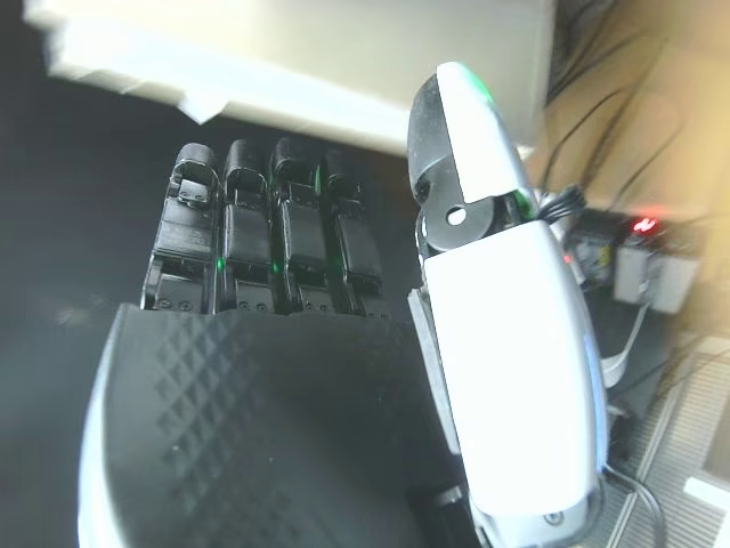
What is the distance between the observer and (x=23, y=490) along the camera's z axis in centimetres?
51.4

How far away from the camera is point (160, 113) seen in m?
0.53

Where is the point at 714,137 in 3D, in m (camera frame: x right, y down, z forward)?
(0.438, -0.214, 0.471)

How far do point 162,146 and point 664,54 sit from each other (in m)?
0.75

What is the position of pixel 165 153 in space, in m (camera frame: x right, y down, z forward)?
(-0.308, -0.217, 0.545)

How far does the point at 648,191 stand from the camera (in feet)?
1.65

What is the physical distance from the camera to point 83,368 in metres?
0.53

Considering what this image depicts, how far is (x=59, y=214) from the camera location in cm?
48.2

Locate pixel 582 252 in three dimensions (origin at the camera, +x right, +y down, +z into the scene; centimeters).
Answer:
(31.6, -7.6, 58.0)

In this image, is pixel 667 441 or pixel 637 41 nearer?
pixel 637 41

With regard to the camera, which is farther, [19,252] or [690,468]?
[690,468]

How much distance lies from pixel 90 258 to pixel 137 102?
0.741ft

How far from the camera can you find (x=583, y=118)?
61.5 centimetres

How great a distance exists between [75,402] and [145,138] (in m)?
0.39

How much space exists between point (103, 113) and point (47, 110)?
6.1 centimetres

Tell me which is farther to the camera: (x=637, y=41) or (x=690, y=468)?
(x=690, y=468)

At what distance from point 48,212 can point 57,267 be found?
72mm

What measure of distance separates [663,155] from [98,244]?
785mm

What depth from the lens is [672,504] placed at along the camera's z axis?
1710 millimetres

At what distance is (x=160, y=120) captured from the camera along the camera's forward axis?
53.3 centimetres

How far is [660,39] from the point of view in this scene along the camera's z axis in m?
0.55
